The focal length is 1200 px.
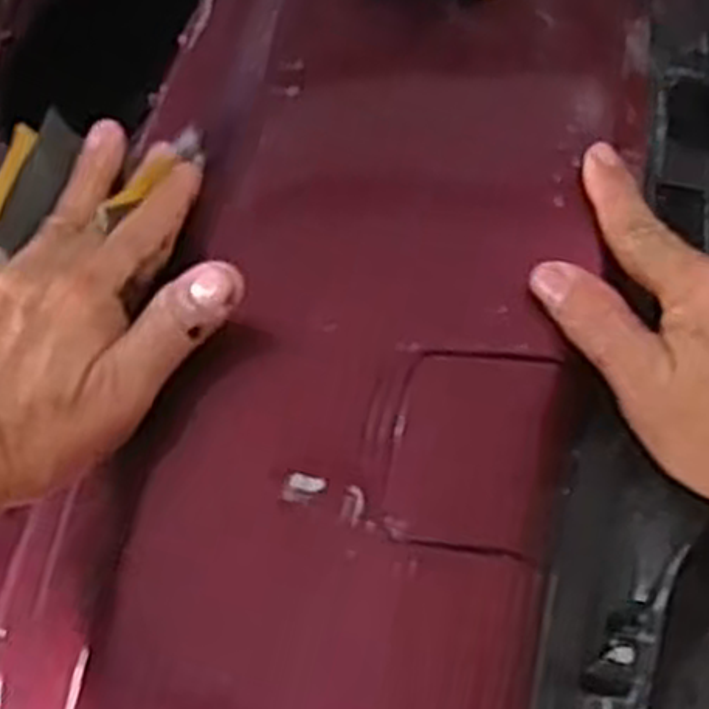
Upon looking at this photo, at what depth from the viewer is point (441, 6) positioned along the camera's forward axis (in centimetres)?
54.3

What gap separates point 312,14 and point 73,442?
23.4 centimetres

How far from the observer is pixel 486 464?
0.439 metres

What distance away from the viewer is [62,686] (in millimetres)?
453

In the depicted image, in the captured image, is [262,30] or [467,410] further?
[262,30]

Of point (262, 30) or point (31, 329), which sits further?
point (262, 30)

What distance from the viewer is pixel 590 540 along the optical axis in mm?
430

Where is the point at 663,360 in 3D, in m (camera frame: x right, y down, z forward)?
(0.108, 0.002, 0.415)

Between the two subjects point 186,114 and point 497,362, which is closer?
point 497,362

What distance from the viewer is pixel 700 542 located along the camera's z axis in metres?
0.421

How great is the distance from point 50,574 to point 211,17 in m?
0.271

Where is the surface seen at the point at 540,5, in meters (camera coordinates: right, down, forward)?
(0.085, -0.159, 0.539)

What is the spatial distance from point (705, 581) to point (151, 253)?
242 millimetres

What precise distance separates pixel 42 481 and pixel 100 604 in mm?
55

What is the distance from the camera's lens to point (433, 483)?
0.436m

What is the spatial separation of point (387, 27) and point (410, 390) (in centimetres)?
18.8

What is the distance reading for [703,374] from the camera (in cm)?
40.4

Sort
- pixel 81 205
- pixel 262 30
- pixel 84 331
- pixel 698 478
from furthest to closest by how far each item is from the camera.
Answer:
pixel 262 30 > pixel 81 205 > pixel 84 331 > pixel 698 478

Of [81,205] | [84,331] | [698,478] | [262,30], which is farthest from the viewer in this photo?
[262,30]

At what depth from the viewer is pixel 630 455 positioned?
0.439 metres

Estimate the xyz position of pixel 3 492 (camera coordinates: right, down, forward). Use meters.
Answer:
(-0.121, 0.047, 0.420)

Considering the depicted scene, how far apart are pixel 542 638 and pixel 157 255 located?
0.208m

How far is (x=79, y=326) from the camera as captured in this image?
1.439 ft
